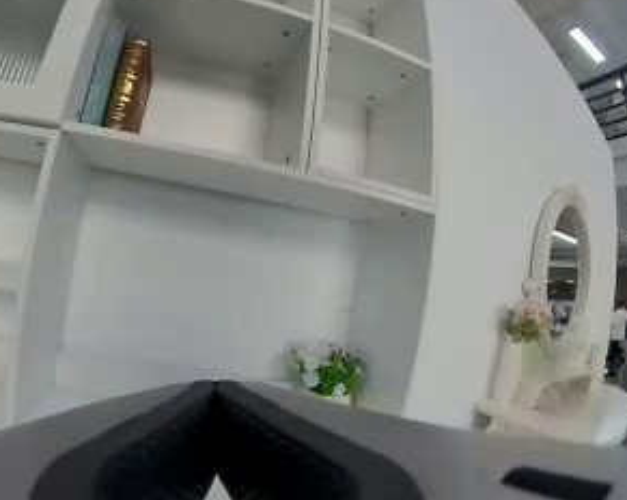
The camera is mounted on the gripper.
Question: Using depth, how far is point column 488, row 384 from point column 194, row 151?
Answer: 121.7 cm.

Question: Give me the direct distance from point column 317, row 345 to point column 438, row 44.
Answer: 103.2 cm.

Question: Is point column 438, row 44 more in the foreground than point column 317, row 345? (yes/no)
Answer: No.

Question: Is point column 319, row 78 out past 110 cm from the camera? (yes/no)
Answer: No.

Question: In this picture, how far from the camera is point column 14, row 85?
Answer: 30.5 cm.

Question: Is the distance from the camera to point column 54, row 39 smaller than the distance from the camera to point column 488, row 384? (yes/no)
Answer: Yes.

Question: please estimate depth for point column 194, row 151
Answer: 44.4 cm.

